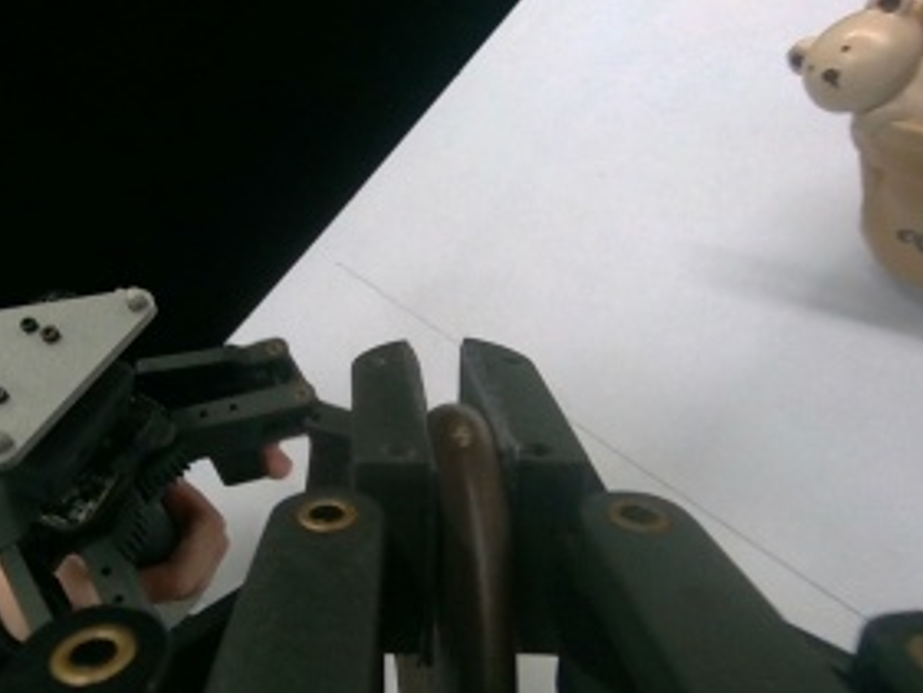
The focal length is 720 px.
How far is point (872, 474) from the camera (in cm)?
22.0
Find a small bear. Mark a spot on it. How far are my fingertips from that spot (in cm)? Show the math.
Where the fingertips would meet: pixel (425, 421), depth ≈ 11.2 cm
Small bear: pixel (872, 77), depth ≈ 18.5 cm
Ahead = object depth - fingertip depth = 18.5 - 11.2 = 7.3 cm
Right of the fingertips ≈ 12.3 cm
Down from the fingertips ≈ -8.5 cm
Straight-line distance = √(ahead² + right² + down²) = √(7.3² + 12.3² + (-8.5)²) = 16.6 cm
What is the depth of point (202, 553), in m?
0.28
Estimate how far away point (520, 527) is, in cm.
8.1
